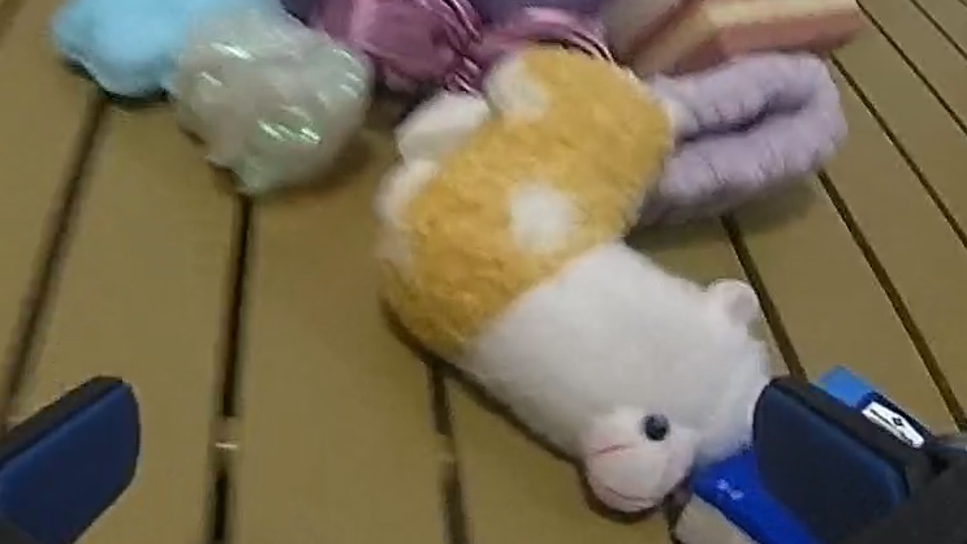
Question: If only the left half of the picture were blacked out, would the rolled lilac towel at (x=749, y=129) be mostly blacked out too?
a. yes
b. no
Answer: b. no

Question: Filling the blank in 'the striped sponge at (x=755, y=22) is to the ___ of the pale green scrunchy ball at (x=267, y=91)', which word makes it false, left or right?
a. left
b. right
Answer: a. left

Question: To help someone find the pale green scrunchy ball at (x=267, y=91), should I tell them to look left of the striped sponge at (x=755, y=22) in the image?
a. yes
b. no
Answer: a. yes

